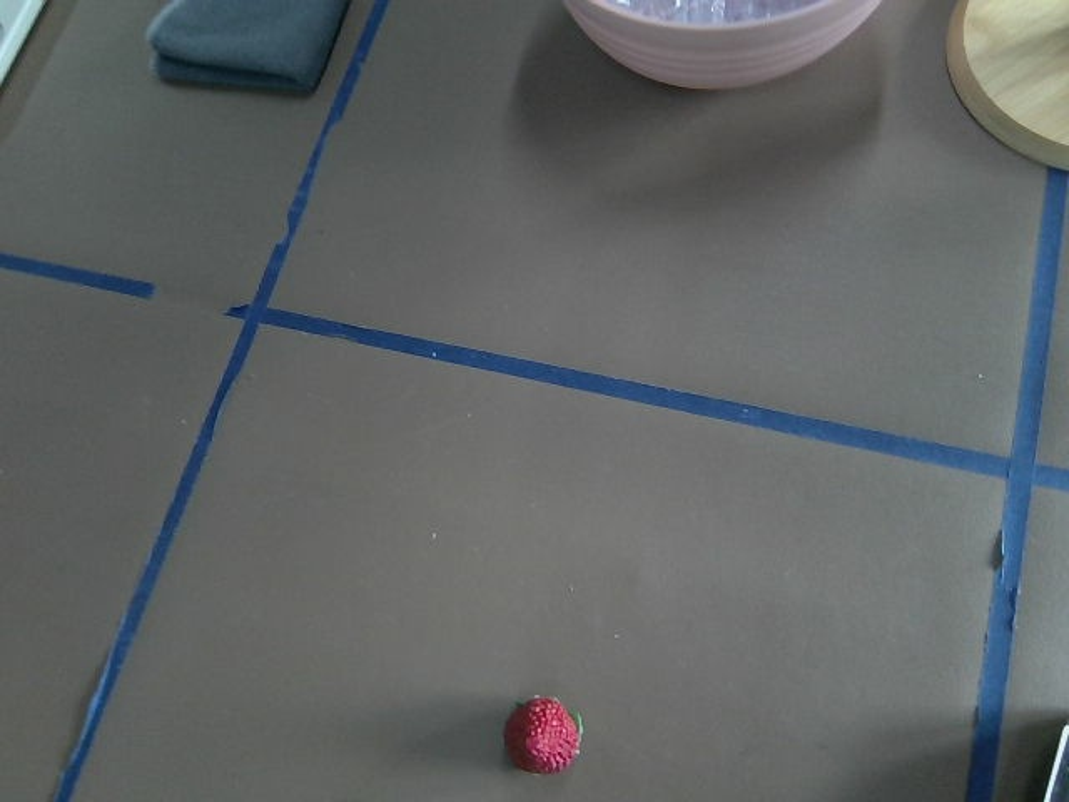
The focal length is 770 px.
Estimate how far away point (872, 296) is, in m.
0.382
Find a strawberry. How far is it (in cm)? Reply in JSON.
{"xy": [543, 734], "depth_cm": 32.3}
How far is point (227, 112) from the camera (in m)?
0.491
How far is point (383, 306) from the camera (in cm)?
43.0
